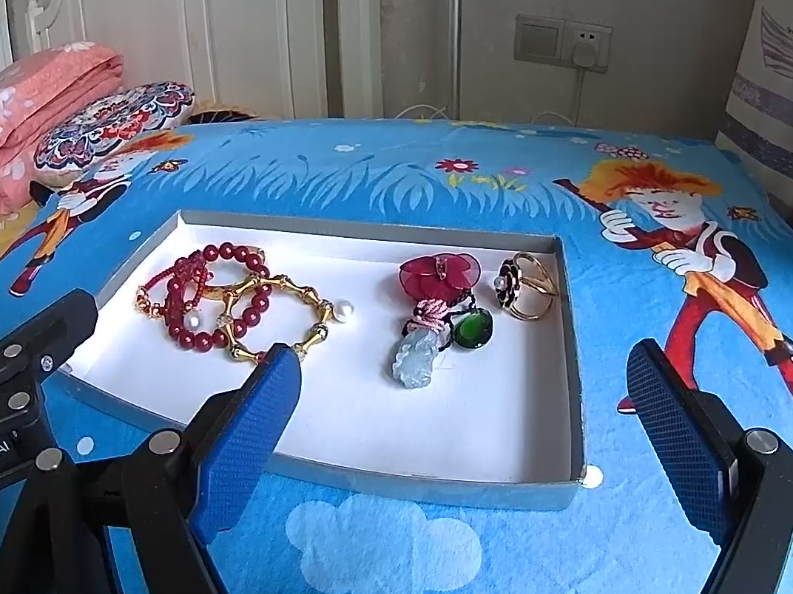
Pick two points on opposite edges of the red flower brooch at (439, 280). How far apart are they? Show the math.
True span ≈ 4.7 cm
Opposite edges: (399, 280), (478, 280)
Apparent span = 478 - 399 = 79 px
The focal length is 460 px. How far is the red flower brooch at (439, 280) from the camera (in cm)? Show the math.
Depth = focal length * true span / apparent span = 460 * 4.7 / 79 = 27.4 cm
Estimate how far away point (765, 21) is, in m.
0.453
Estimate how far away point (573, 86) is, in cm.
79.6
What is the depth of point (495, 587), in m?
0.139
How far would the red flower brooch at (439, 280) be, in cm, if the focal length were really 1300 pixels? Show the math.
Depth = focal length * true span / apparent span = 1300 * 4.7 / 79 = 77.3 cm
